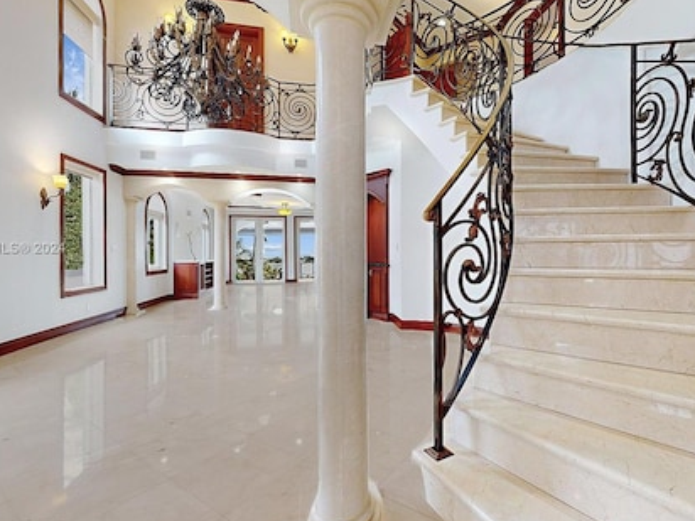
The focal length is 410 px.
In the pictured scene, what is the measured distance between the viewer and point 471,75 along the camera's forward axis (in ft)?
13.8

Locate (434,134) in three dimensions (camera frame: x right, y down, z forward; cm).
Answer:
(90, -128, 396)

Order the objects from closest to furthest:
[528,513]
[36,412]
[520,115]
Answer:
[528,513]
[36,412]
[520,115]

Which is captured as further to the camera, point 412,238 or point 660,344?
point 412,238

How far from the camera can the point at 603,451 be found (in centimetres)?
133

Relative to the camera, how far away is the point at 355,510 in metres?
1.56

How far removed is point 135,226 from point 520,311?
289 inches

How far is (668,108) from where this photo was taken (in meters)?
2.81

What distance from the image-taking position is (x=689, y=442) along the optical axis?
1269mm

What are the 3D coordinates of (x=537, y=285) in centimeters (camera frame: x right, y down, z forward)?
(105, 14, 211)

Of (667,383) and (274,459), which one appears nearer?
(667,383)

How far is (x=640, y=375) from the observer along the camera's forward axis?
1514 millimetres

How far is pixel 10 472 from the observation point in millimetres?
2246

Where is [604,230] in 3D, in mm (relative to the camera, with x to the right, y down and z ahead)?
(1627, -194, 2378)

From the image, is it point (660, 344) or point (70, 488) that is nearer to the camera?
point (660, 344)

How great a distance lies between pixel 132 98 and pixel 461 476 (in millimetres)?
7976

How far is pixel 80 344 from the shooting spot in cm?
521

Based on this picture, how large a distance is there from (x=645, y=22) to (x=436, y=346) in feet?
9.87

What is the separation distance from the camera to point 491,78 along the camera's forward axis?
397 cm

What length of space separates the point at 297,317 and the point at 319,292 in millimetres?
5463

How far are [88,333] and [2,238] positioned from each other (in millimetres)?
1711

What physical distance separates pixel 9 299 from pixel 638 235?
19.5 feet

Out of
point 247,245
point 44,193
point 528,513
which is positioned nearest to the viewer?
point 528,513
